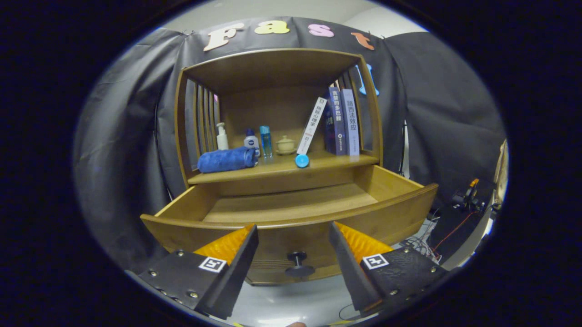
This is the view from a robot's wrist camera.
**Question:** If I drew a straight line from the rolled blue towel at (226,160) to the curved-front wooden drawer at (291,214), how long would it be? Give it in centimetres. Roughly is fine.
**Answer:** around 24 cm

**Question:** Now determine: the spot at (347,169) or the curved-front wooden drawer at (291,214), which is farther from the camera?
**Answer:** the spot at (347,169)

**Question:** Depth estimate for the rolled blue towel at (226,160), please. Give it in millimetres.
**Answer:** around 385 mm

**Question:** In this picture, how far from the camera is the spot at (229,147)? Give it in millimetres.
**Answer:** around 659 mm

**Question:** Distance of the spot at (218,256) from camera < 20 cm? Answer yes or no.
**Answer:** yes

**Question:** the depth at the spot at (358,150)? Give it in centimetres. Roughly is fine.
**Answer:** around 44 cm

